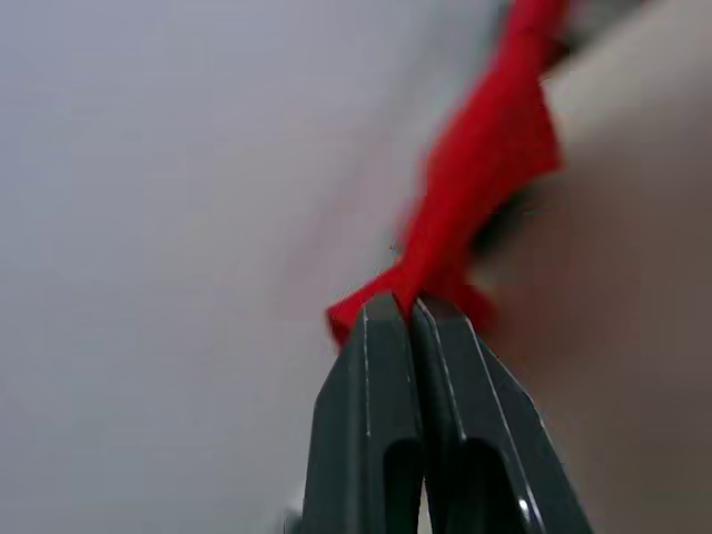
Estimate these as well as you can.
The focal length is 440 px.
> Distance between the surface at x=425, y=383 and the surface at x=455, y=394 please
0.8 cm
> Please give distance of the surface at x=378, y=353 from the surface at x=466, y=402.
1.5 cm
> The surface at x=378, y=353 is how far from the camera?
6.8 cm
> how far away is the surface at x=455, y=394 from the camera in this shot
6.2 cm
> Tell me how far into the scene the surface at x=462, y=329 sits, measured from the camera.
7.2 cm
